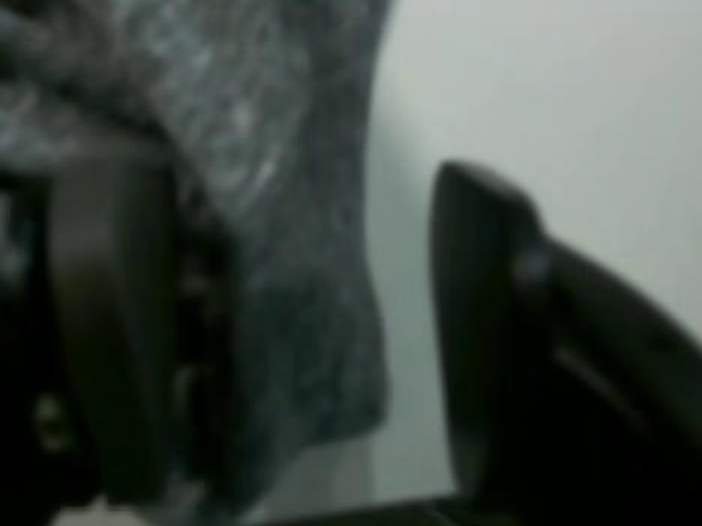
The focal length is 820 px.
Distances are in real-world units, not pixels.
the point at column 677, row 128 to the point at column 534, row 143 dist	2.7 cm
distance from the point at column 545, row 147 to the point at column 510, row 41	1.9 cm
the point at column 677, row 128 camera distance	15.1 cm
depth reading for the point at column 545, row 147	14.6 cm
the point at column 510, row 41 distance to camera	14.4 cm
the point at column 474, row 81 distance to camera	14.3 cm
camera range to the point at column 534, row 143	14.5 cm
